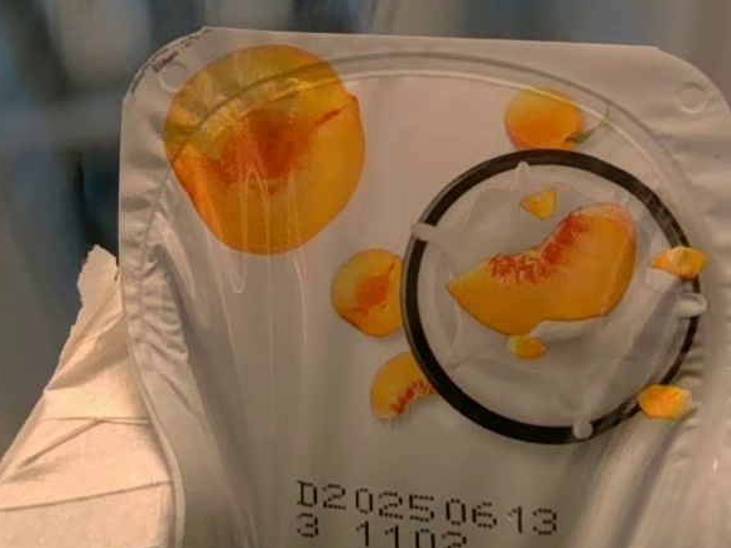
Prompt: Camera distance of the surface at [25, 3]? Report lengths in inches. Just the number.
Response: 17.3

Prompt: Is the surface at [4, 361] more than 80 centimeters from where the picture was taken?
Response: no

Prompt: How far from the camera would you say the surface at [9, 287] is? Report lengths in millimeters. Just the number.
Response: 431

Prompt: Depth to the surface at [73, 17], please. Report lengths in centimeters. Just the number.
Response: 42.7

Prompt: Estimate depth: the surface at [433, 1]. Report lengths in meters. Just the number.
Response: 0.380

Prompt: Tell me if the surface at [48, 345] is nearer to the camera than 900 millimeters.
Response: yes

